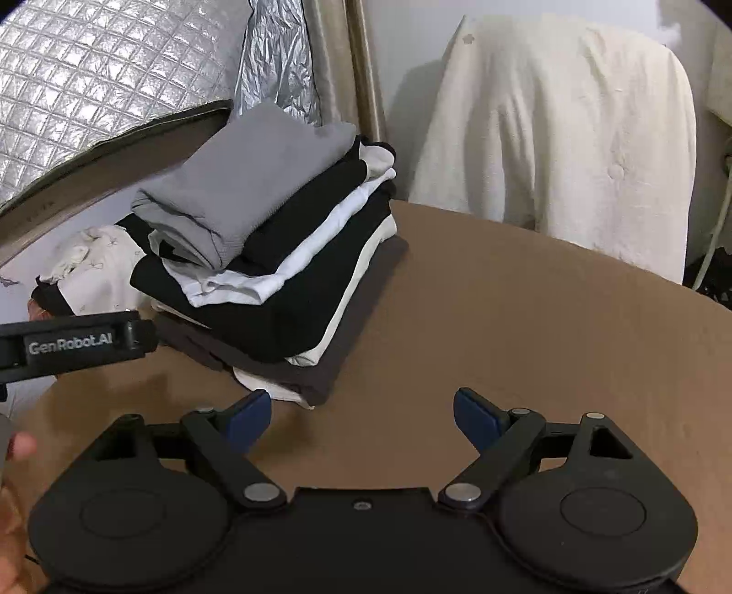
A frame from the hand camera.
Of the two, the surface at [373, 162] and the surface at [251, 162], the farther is the surface at [373, 162].
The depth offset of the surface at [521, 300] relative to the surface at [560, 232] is -20.2 centimeters.
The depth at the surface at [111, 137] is 50.5 centimeters.
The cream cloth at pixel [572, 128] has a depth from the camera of 59.3 centimeters.
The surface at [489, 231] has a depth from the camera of 66.6 centimeters.
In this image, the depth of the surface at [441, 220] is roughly 71.1 centimeters.
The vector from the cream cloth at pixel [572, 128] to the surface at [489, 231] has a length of 35.3 centimeters.
